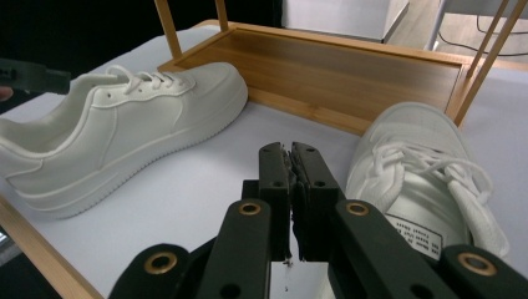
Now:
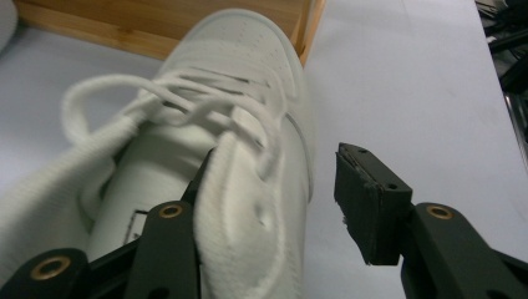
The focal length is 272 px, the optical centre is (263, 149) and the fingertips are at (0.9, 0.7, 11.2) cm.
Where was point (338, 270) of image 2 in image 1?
out of view
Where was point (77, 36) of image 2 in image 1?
[280, 108]
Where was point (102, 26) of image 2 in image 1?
[297, 103]
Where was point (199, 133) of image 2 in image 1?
[418, 178]
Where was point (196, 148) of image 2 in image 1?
[418, 186]
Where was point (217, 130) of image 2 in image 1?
[432, 178]
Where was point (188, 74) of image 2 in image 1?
[408, 145]
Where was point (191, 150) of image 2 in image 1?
[415, 186]
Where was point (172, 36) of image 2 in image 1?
[346, 113]
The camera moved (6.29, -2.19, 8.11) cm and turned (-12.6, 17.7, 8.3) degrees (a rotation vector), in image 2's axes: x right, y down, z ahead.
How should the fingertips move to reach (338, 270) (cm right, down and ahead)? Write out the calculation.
Match in image 1: out of view, so can't triangulate
Depth: about 15.3 cm
Right of the camera = (x - centre x) * depth / focal length = (338 - 263) * 15.3 / 272 = 4.2 cm
Down from the camera = (y - centre y) * depth / focal length = (270 - 149) * 15.3 / 272 = 6.8 cm
Offset = (right, down, depth) - fingertips = (4.2, 6.8, 15.3) - (0.9, 0.7, 11.2) = (3.3, 6.1, 4.1) cm
Between the fingers? no
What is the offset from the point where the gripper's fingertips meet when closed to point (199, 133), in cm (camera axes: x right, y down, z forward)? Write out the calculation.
Match in image 1: (418, 178)
Lens distortion: small
Without the rotation = (418, 178) rotated by (12.6, -17.7, -8.3) degrees = (320, 103)
Shift in x = 320 - 199 = 121 px
Pixels from centre = 320 - 263 = 57 px
Depth = (focal length * move right - pixels from centre * move ahead) / shift = (272 * 6.29 - 57 * 8.11) / 121 = (1710.88 - 462.27) / 121 = 1248.61 / 121 = 10.3 cm
Right of the camera = (x - centre x) * depth / focal length = (199 - 263) * 10.3 / 272 = -2.4 cm
Down from the camera = (y - centre y) * depth / focal length = (133 - 149) * 10.3 / 272 = -0.6 cm
Offset = (right, down, depth) - fingertips = (-2.4, -0.6, 10.3) - (0.9, 0.7, 11.2) = (-3.3, -1.3, -0.9) cm
Between the fingers? maybe
